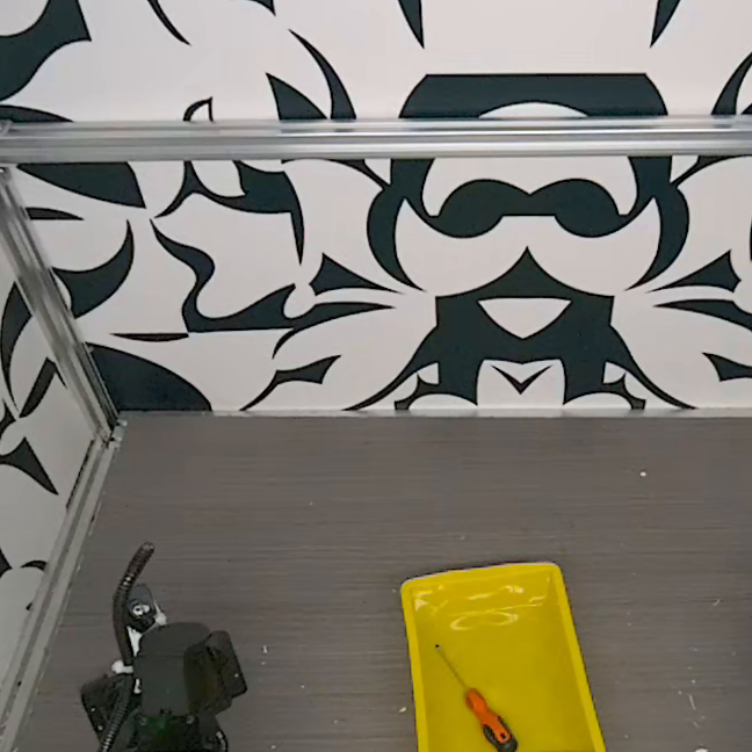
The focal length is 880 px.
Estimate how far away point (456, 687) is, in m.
0.966
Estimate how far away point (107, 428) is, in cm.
126.2
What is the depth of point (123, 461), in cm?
122.6
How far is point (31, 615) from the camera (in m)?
1.094
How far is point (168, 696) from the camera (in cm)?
69.7
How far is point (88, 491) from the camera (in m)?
1.220
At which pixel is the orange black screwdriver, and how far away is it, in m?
(494, 732), 0.910 m
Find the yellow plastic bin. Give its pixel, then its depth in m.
(506, 703), 0.946 m
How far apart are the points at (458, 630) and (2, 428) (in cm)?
59.4
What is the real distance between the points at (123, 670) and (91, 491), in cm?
60.6
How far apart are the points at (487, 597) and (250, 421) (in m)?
0.467
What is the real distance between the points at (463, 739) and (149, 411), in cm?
69.4
